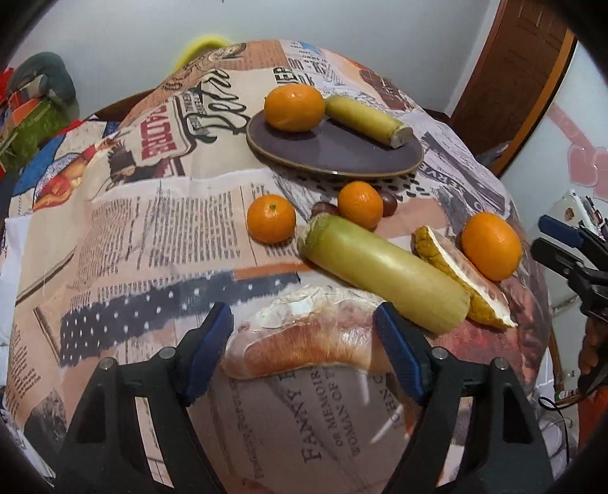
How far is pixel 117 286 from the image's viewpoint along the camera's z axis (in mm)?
112

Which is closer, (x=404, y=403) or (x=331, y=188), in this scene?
(x=404, y=403)

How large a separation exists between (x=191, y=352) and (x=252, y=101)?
1.143 ft

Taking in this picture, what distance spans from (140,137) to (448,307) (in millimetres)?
323

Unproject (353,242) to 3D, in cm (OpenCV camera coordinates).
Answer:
(2.9, -0.2, 13.5)

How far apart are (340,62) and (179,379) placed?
2.191 feet

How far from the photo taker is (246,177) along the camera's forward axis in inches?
7.29

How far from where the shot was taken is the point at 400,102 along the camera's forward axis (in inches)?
15.00

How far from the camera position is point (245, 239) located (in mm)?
155

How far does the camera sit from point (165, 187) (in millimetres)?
162

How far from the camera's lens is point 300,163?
7.57 inches

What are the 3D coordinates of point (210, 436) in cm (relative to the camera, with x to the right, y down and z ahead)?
(-4.7, 9.6, 8.1)

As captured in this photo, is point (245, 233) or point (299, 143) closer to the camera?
point (245, 233)

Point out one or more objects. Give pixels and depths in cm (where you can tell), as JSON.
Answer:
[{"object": "pomelo wedge", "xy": [304, 342], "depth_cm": 11.1}, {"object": "big orange", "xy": [491, 245], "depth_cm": 13.8}, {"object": "dark plate", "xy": [334, 152], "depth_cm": 22.2}, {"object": "pomelo peel", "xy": [456, 277], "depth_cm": 13.1}, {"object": "long green stalk", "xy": [384, 272], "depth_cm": 12.6}, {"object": "wooden door", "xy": [505, 84]}]

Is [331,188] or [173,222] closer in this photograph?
[173,222]

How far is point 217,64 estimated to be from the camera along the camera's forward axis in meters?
0.347

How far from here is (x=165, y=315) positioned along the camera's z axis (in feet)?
0.366

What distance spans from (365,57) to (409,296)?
171.7cm
